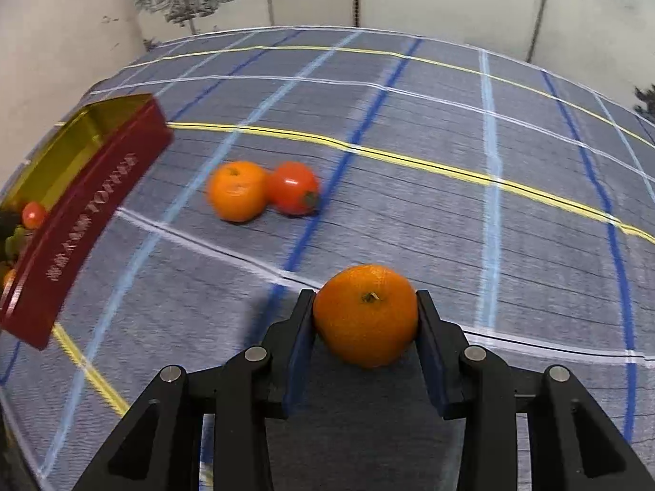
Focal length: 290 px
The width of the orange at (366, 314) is 38 mm.
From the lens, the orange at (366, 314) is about 94 mm away.
